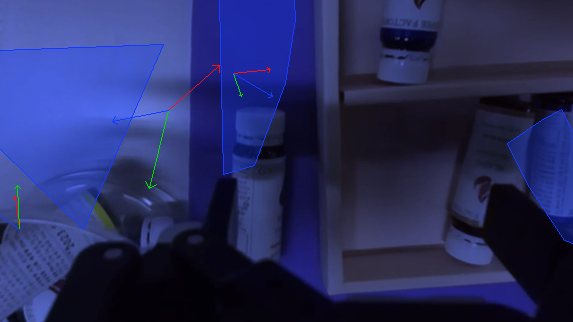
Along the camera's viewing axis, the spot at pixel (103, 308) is 4 inches out.
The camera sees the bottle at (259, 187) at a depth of 8 inches.
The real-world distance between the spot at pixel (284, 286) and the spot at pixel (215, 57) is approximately 5 inches.
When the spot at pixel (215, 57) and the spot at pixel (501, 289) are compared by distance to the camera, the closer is the spot at pixel (215, 57).
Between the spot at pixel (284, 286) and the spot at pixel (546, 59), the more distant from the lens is the spot at pixel (546, 59).
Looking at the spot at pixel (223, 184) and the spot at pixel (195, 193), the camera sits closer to the spot at pixel (223, 184).
